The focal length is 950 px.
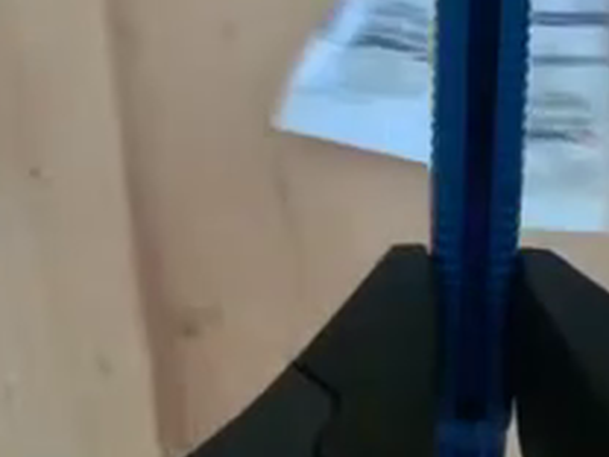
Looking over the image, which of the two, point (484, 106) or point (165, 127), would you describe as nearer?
point (484, 106)

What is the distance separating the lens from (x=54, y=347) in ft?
0.672

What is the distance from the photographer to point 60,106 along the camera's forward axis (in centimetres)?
19.9

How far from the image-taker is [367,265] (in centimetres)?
20.3

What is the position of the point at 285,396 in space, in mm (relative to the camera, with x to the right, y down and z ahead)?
(-1, 13, 73)

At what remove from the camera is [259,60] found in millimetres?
197

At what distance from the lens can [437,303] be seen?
0.093 meters

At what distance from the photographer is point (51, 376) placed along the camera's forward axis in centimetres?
20.6

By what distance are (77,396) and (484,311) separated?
0.431ft

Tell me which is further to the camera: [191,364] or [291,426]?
[191,364]

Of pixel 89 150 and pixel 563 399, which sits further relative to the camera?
pixel 89 150

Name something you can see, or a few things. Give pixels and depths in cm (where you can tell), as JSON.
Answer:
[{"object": "slim dark blue comb", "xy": [490, 39], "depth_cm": 8.8}, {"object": "flattened white tube", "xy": [414, 68]}]

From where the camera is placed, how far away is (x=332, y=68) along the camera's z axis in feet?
0.608

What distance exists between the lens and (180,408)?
207mm

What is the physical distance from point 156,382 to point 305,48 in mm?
77

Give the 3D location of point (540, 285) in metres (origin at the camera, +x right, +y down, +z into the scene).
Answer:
(0.023, 0.006, 0.092)

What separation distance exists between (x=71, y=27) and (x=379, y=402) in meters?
0.146

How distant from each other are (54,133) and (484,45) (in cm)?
13.0
